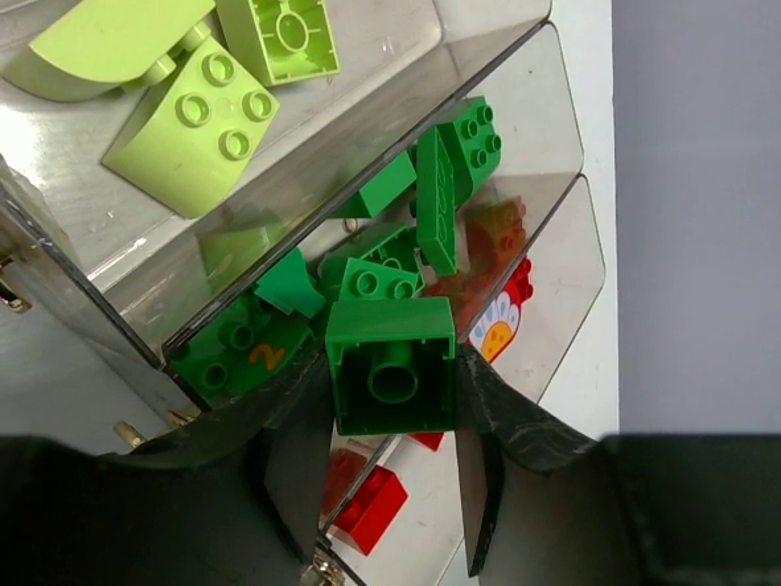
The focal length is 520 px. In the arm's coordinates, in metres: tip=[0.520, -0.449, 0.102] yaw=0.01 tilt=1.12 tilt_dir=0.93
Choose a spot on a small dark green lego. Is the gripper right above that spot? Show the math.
Small dark green lego: pixel (391, 348)
Going straight down, the gripper lands at: (394, 352)
Gap right in the image: about -0.012 m
Gap up in the image: about 0.004 m
Image right, in the arm's axes = (cos(yaw), sin(yaw)) = (cos(0.01), sin(0.01)) = (1.000, 0.010)
Image up, in the arm's axes = (-sin(yaw), cos(yaw)) = (-0.010, 1.000)
Move = gap right * image right + gap up * image up = -0.012 * (1.000, 0.010) + 0.004 * (-0.010, 1.000) = (-0.012, 0.004) m
Goal = tip + move = (0.520, -0.449) + (-0.012, 0.004) = (0.508, -0.445) m
Distance to move = sqrt((-0.012)^2 + 0.004^2) = 0.013 m
Lined up (within 0.02 m)? 0.013 < 0.02, so yes
